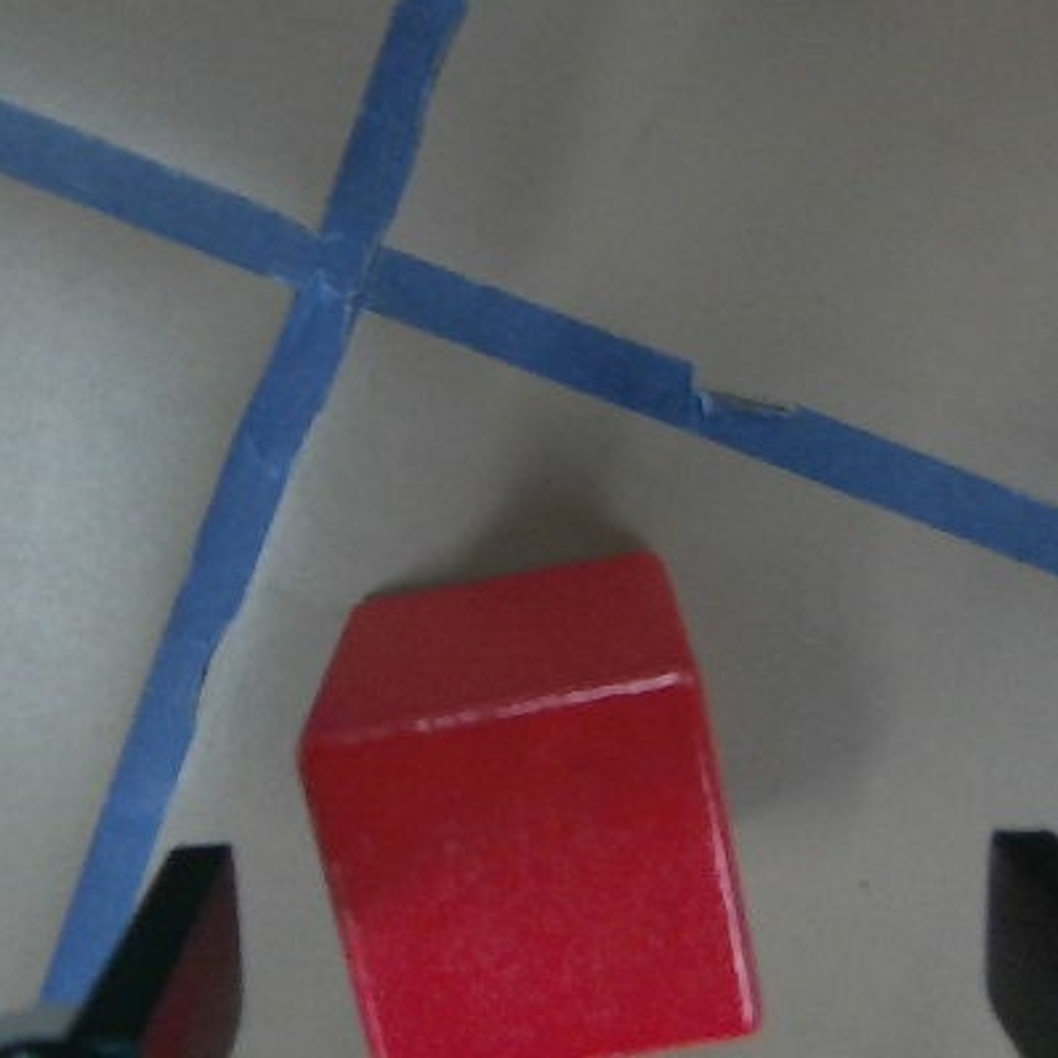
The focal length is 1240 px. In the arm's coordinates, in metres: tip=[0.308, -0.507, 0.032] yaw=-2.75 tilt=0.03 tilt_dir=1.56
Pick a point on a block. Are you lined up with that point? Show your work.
Block: pixel (530, 836)
Going straight down, the gripper lands at: (604, 865)
Gap right in the image ~ -0.010 m
Gap up in the image ~ 0.011 m
Image right, in the arm's axes = (cos(yaw), sin(yaw)) = (cos(-2.75), sin(-2.75)) = (-0.924, -0.382)
Image up, in the arm's axes = (-sin(yaw), cos(yaw)) = (0.382, -0.924)
Move = gap right * image right + gap up * image up = -0.010 * (-0.924, -0.382) + 0.011 * (0.382, -0.924) = (0.013, -0.006) m
New position = tip + move = (0.308, -0.507) + (0.013, -0.006) = (0.321, -0.513) m
Length of the move = sqrt(0.013**2 + (-0.006)**2) = 0.014 m
Lined up (within 0.02 m)? 0.014 < 0.02, so yes
